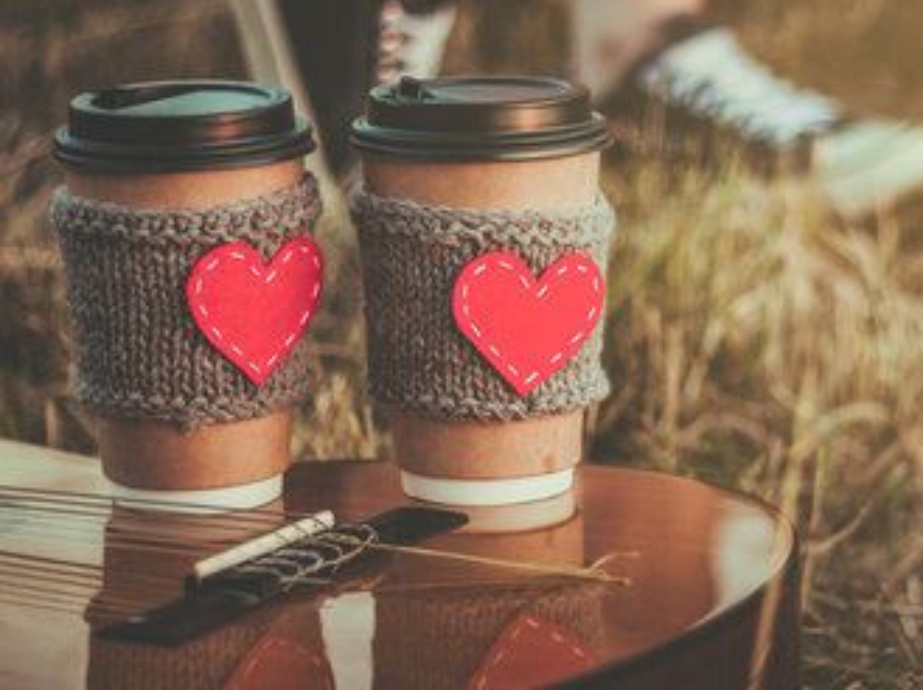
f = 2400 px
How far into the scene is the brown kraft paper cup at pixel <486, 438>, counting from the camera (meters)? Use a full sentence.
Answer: Seen from the camera, the brown kraft paper cup at pixel <486, 438> lies at a depth of 0.881 meters.
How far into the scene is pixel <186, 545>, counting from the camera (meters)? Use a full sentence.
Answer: Seen from the camera, pixel <186, 545> lies at a depth of 0.860 meters.
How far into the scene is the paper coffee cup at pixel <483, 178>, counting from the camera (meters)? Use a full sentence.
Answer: Seen from the camera, the paper coffee cup at pixel <483, 178> lies at a depth of 0.851 meters.
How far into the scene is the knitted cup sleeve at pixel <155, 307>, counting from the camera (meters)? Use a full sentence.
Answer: Seen from the camera, the knitted cup sleeve at pixel <155, 307> lies at a depth of 0.856 meters.
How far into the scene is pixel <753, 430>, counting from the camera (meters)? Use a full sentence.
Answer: Seen from the camera, pixel <753, 430> lies at a depth of 1.231 meters.
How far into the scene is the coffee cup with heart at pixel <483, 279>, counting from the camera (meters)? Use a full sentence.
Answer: Seen from the camera, the coffee cup with heart at pixel <483, 279> lies at a depth of 0.857 meters.
